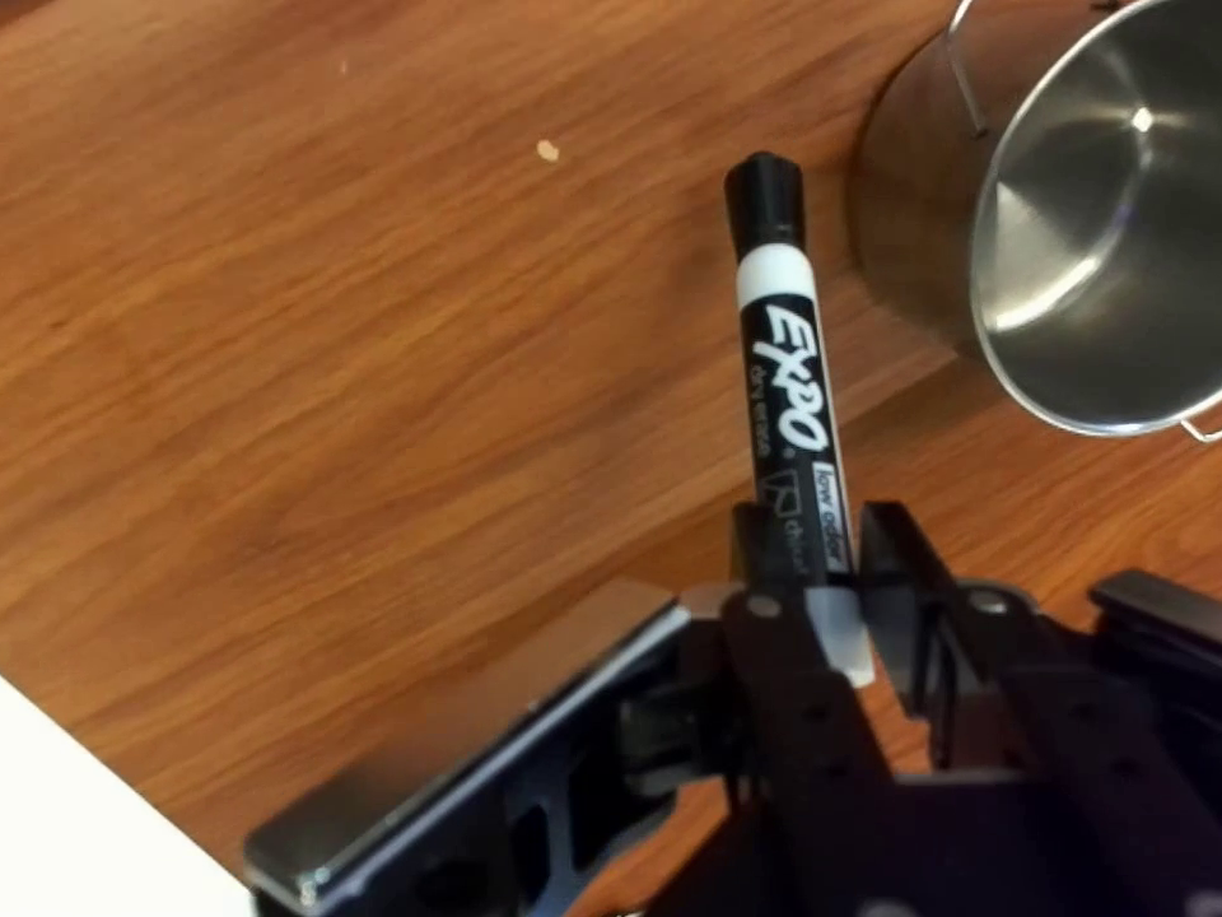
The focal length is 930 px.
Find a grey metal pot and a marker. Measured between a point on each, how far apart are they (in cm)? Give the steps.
Grey metal pot: at (1114, 154), depth ≈ 25.7 cm
Marker: at (792, 437), depth ≈ 17.8 cm
Difference across the image ≈ 12.7 cm
Depth difference = 25.7 - 17.8 = 7.9 cm
Distance = √(difference across the image² + depth difference²) = √(12.7² + 7.9²) = 15.0 cm
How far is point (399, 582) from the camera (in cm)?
26.3
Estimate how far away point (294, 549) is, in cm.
25.0
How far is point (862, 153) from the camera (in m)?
0.24
